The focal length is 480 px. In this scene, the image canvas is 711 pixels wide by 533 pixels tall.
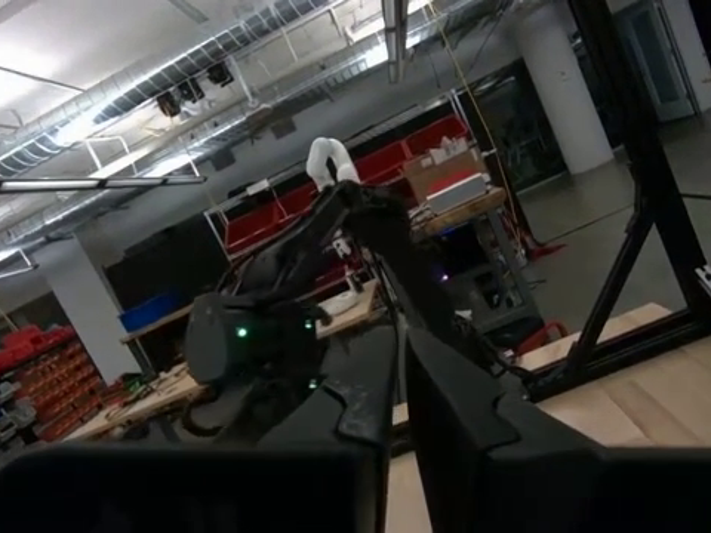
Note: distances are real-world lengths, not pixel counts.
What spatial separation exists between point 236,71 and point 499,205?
3133 millimetres

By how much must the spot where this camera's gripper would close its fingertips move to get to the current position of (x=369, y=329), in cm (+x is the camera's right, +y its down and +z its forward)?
(5.5, 28.1, 218.7)

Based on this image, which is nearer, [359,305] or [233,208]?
[359,305]

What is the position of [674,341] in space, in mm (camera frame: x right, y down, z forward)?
(512, 120, 752)

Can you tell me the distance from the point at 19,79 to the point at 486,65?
13.877 ft

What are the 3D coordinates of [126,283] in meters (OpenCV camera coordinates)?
(-2.379, 0.178, 5.005)

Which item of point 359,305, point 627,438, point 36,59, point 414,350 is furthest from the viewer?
point 36,59

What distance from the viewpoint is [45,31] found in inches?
128.26

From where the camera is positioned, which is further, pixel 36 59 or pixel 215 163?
pixel 215 163

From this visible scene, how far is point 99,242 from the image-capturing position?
5.202 m

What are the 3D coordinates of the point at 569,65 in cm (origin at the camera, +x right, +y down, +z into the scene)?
(224.4, -210.4, 497.7)

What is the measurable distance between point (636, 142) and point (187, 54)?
3.757 metres

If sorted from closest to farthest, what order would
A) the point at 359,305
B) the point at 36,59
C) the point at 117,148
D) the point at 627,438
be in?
1. the point at 627,438
2. the point at 359,305
3. the point at 36,59
4. the point at 117,148

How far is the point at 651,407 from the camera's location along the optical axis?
64.6 cm

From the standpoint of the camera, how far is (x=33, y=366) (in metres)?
4.279

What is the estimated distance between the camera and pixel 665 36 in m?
5.106

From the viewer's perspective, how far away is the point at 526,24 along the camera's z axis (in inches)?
198.17

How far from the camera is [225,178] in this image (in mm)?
5170

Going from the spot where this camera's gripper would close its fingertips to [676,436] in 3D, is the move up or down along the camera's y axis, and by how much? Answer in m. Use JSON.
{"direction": "down", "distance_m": 0.190}

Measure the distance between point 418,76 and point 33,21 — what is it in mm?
3383

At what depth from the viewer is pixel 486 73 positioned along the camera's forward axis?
5081 mm

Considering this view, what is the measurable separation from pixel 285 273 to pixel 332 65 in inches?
181.84

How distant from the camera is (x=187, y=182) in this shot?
5179mm

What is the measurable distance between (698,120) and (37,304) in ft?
24.294

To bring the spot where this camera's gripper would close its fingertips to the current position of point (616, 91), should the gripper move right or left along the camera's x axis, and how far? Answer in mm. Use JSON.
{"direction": "right", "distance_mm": 367}

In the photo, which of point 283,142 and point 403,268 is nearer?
point 403,268

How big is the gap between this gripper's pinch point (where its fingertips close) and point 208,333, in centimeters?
35.4
